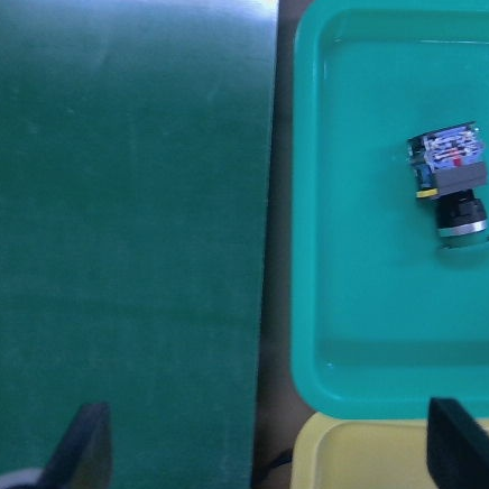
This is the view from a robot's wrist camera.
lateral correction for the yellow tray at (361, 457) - Right: 79 mm
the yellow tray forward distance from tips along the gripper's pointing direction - 184 mm
